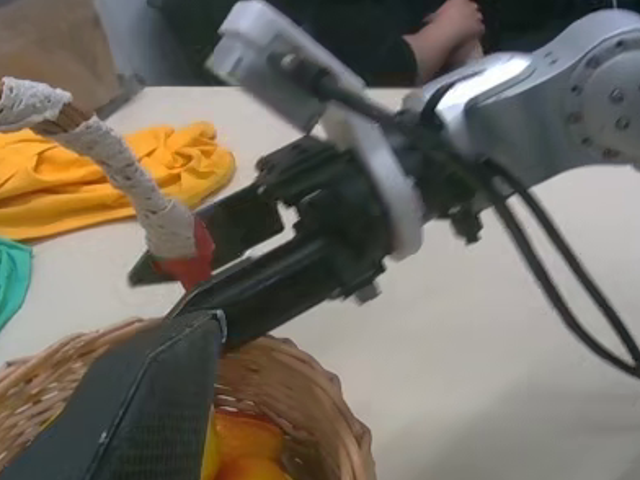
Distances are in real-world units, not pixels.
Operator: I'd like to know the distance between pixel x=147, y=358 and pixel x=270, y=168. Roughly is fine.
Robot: 19 centimeters
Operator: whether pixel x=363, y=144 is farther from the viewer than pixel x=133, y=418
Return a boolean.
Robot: True
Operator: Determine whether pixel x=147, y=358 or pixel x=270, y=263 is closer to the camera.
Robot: That would be pixel x=147, y=358.
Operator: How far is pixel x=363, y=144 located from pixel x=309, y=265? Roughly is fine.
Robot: roughly 5 centimeters
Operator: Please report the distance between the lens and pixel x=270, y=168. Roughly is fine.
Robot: Roughly 26 centimeters.
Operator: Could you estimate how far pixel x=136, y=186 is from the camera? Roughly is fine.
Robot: It's 24 centimeters away.
